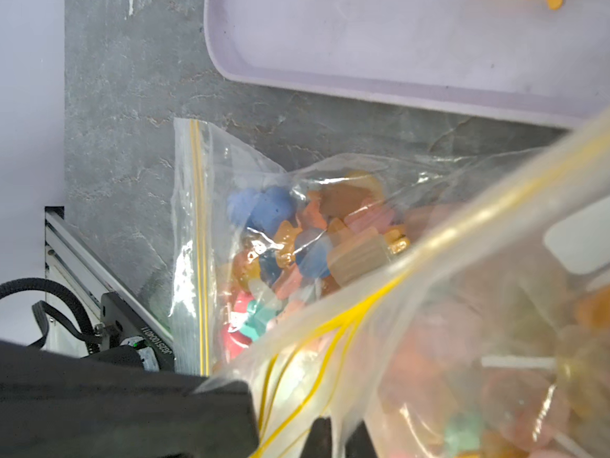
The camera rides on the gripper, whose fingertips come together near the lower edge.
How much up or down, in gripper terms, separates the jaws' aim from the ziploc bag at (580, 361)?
up by 0.6 inches

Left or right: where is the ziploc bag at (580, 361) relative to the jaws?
right

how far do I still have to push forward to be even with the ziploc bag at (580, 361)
0.5 inches

